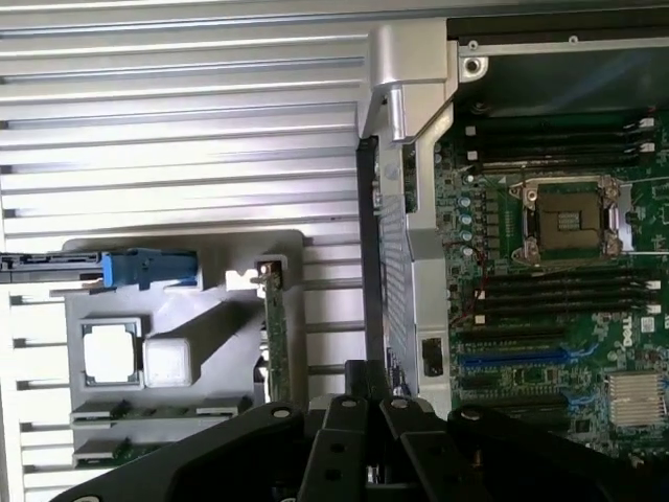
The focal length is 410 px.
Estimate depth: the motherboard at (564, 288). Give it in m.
It's roughly 0.355 meters from the lens.
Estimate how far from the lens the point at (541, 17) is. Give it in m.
0.202 meters from the camera.
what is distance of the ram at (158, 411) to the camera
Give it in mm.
Approximately 367 millimeters.
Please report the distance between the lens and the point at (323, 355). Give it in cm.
Estimated at 37.9 centimeters.
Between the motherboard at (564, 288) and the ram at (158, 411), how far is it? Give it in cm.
It's about 37.6 centimeters.
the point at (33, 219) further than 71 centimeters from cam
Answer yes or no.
no
